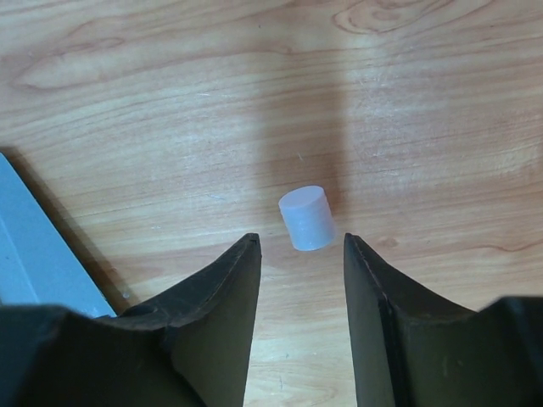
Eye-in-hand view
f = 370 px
The sideways correction needed to align the end effector with the small white cap near (304, 207) is 7 mm right.
The remaining forward travel before the fingers are even with the small white cap near (304, 207) is 9 mm.
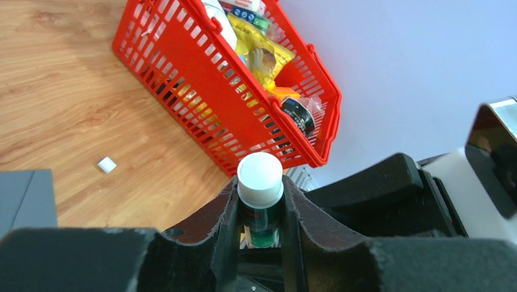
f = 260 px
The sideways correction needed to align the end effector with the envelope near (27, 202) is 305 mm left.
The remaining forward travel before the fingers are even with the envelope near (27, 202) is 77 mm.
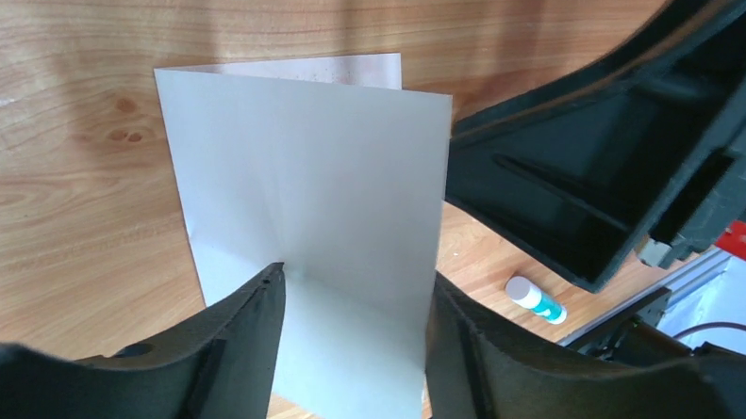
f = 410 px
The sideways correction needed to align the end effector with the green glue stick near (524, 294) is 130 mm right.
The remaining forward travel before the fingers are even with the green glue stick near (524, 294) is 71 mm.
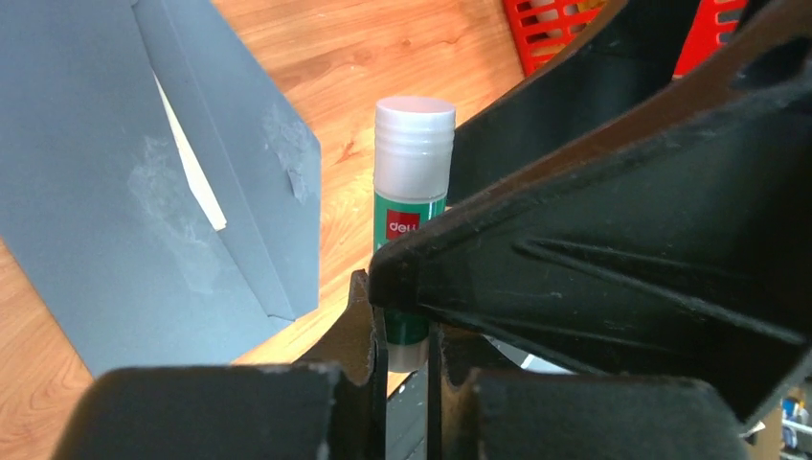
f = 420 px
The sideways correction needed to align the end effector with the green glue stick near (416, 120) is 2 mm right.
